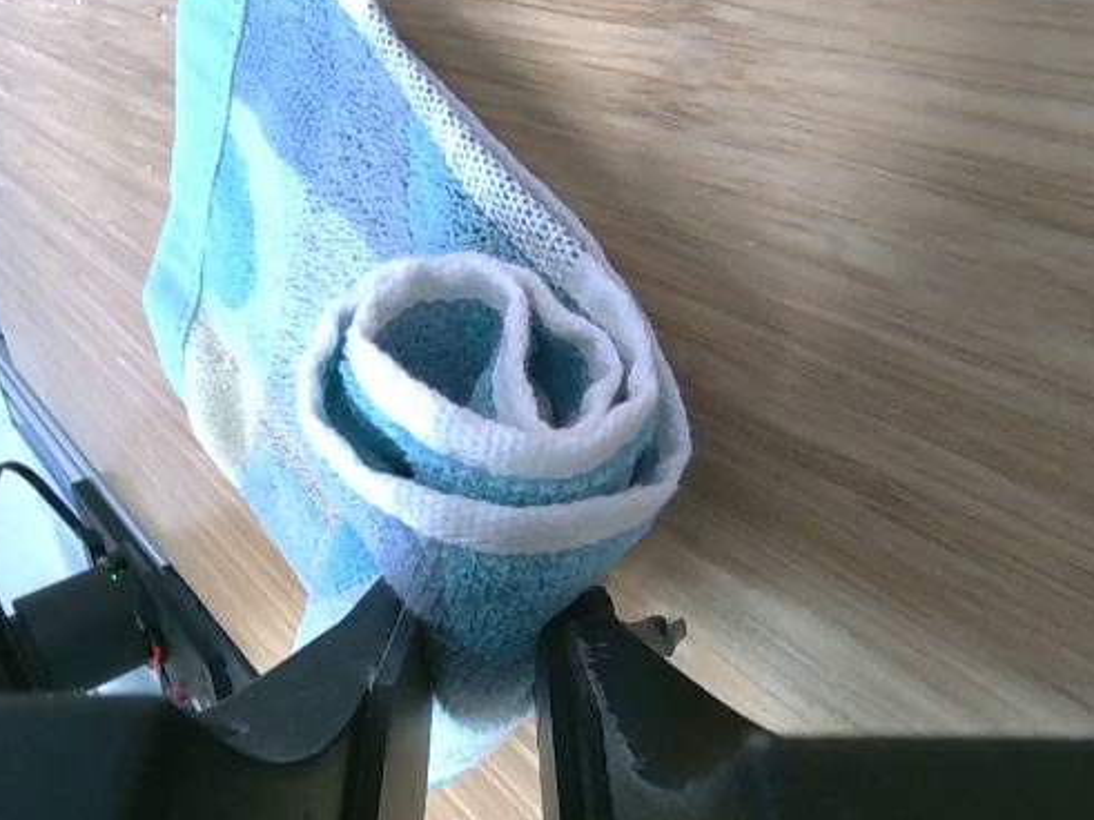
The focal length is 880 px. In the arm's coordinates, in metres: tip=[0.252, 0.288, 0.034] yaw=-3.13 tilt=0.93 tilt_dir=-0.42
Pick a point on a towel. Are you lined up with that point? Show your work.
Towel: pixel (413, 239)
Going straight down, the gripper lands at: (582, 525)
Offset right in the picture ~ -0.026 m
Offset up in the picture ~ 0.050 m
Picture right, in the arm's axes = (cos(yaw), sin(yaw)) = (cos(-3.13), sin(-3.13)) = (-1.000, -0.012)
Picture up, in the arm's axes = (-sin(yaw), cos(yaw)) = (0.012, -1.000)
Move = offset right * picture right + offset up * picture up = -0.026 * (-1.000, -0.012) + 0.050 * (0.012, -1.000) = (0.027, -0.050) m
Goal = tip + move = (0.252, 0.288) + (0.027, -0.050) = (0.279, 0.238) m
Distance to move = sqrt(0.027**2 + (-0.050)**2) = 0.057 m
Lined up (within 0.02 m)? 0.057 >= 0.02, so no
